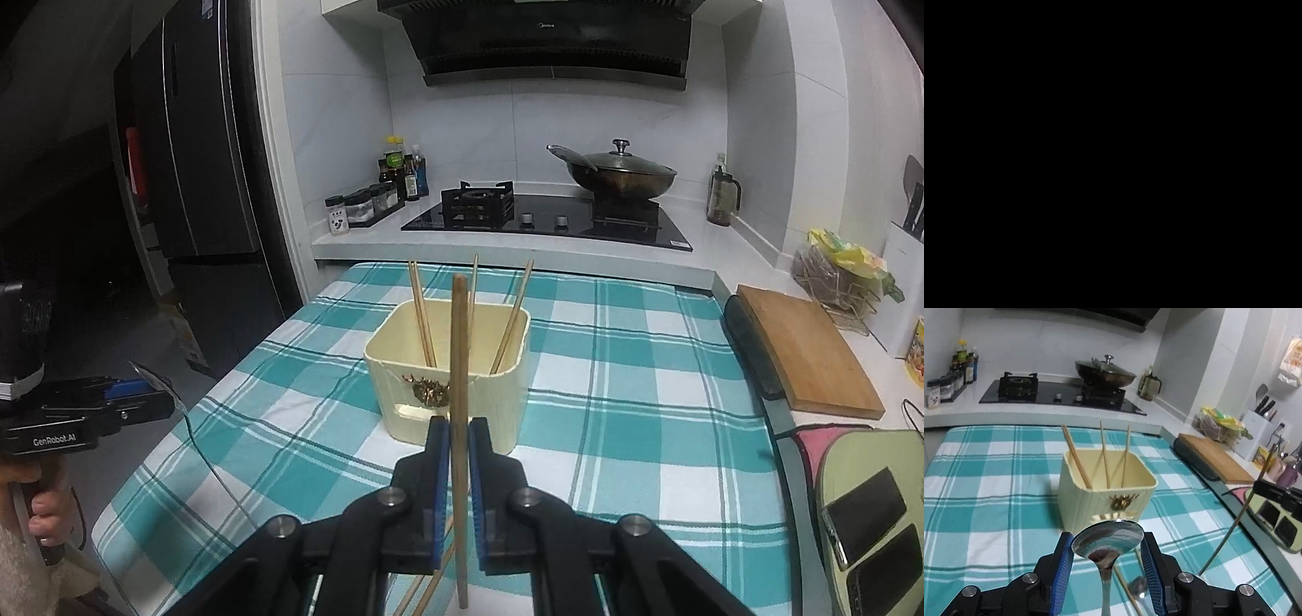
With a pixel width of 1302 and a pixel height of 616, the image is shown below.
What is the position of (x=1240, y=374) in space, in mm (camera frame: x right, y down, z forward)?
(707, -503, 931)

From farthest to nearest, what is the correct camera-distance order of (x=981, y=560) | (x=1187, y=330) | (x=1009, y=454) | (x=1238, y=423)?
(x=1187, y=330), (x=1238, y=423), (x=1009, y=454), (x=981, y=560)

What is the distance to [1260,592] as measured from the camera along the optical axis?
13.19 inches

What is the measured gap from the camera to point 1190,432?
98.7 cm

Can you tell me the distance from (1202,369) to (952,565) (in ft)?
4.044

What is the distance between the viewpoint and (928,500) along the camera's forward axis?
319 mm

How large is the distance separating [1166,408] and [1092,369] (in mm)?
551

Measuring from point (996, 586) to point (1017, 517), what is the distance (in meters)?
0.151

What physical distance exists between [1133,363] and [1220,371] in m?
0.584

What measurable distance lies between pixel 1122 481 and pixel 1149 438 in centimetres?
46.6

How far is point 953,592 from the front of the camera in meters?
0.201

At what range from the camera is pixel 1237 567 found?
39.7 centimetres

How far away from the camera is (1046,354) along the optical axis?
1086 mm

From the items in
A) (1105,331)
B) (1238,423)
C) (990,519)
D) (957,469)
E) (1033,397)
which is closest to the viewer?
(990,519)

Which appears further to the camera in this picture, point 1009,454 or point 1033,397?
point 1033,397

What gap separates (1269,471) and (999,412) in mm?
1249

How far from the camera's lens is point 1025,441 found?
617mm

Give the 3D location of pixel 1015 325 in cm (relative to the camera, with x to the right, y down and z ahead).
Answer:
(-53.8, -79.6, 90.5)

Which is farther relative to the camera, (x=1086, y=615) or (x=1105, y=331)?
(x=1105, y=331)

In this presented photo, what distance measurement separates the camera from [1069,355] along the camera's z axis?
3.732 feet

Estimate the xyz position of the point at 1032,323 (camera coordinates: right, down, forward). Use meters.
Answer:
(-0.442, -0.811, 0.941)

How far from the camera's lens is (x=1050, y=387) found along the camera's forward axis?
101.9 cm

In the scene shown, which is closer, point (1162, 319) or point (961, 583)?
point (961, 583)
